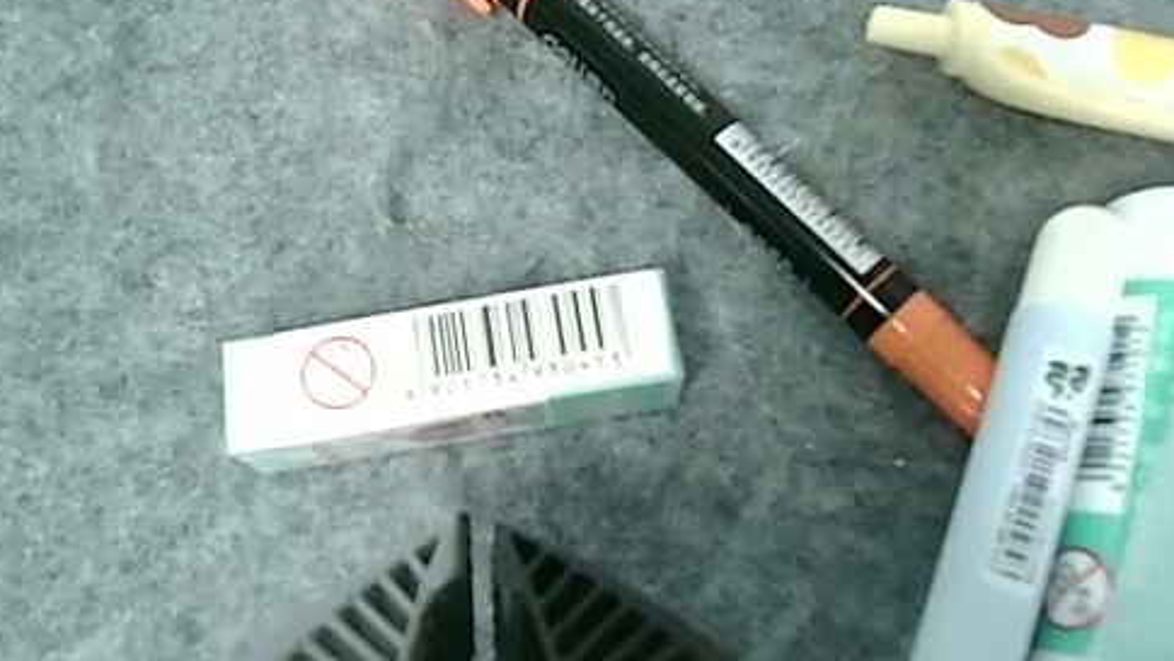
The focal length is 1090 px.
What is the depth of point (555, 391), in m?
0.14
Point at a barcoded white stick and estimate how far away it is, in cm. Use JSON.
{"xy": [1020, 490], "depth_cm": 13.1}
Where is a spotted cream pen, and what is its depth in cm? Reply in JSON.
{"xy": [1085, 61], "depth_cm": 15.1}
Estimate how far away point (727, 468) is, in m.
0.15
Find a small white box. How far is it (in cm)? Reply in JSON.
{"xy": [451, 366], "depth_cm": 14.1}
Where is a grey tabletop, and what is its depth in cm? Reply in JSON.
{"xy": [8, 81], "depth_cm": 17.2}
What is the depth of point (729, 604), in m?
0.15
